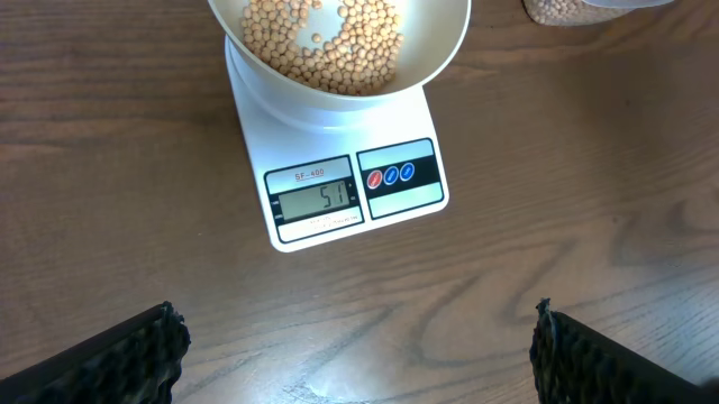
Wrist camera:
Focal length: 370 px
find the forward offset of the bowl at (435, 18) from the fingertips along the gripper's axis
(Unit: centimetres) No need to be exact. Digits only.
22
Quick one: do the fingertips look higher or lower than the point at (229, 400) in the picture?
higher
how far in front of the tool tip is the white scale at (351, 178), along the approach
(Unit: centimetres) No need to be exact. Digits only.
19
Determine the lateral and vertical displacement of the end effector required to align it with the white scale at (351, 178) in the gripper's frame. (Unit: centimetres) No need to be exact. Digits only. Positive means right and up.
[-1, -4]
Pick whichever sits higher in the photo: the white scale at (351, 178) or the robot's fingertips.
the white scale at (351, 178)
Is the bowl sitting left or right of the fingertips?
right
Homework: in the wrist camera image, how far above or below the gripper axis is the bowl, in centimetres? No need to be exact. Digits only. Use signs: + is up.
8
